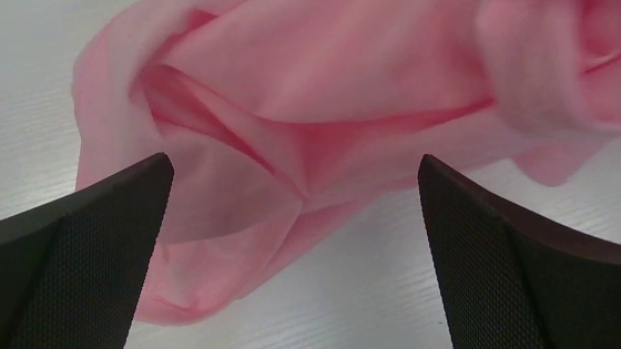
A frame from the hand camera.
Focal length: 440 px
Prompt: How much does the wrist need to advance for the fingertips to be even with the pink cloth at (x=488, y=31) in meters? Return JSON.
Response: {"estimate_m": 0.076}

Prompt: Does the end effector need a leftward or rightward shift to align with the pink cloth at (x=488, y=31)? Return JSON.
Response: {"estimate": "right"}

